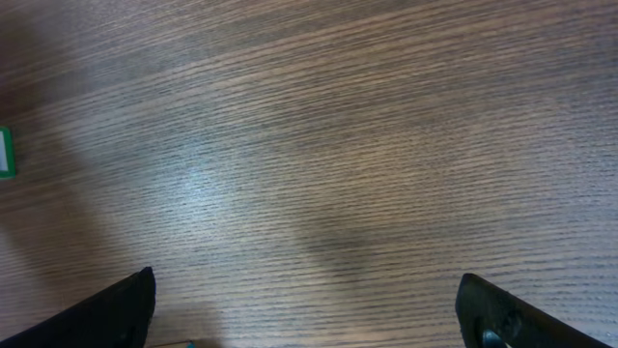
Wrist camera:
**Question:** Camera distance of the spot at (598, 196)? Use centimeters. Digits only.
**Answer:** 12.4

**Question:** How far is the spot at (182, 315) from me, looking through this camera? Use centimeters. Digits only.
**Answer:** 16.4

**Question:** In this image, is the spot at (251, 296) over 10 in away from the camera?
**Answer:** No.

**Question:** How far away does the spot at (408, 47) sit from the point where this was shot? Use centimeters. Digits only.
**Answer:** 13.5

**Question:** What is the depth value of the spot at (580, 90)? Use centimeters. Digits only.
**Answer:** 12.3

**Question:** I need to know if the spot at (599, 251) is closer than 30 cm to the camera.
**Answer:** Yes.

